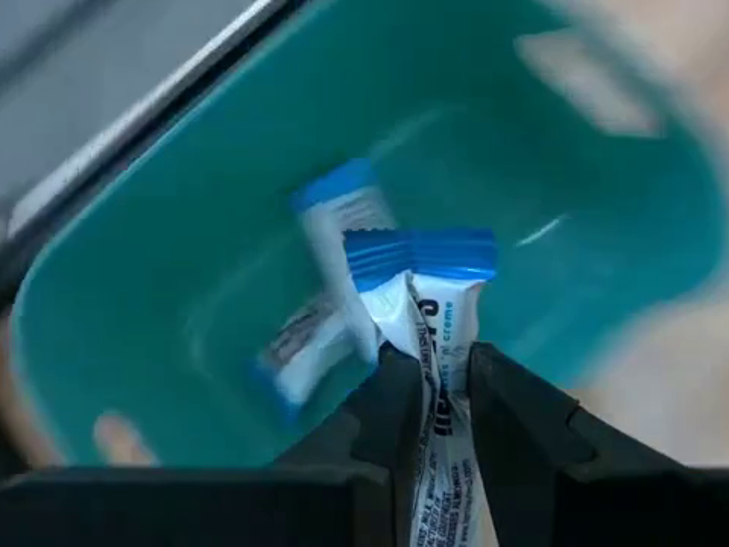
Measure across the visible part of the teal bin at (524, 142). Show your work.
Real size: about 21.4 cm
Edge pixels: (17, 301), (690, 129)
Apparent size = sqrt((690 - 17)^2 + (301 - 129)^2) = 695 px
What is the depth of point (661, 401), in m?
0.202
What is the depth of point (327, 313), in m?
0.208
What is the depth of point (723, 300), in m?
0.204
